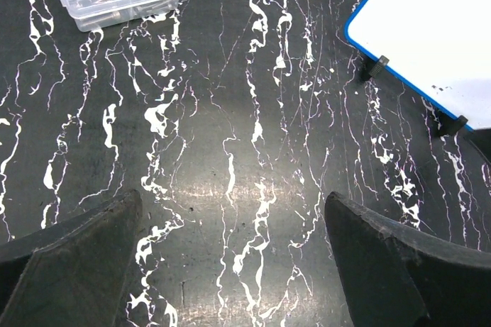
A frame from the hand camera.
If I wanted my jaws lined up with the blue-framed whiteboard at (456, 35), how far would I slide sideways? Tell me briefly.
Looks like 289 millimetres to the right.
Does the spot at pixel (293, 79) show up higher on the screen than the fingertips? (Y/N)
Y.
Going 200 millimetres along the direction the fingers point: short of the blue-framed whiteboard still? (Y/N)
Y
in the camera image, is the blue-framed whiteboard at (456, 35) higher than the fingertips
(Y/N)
Y.
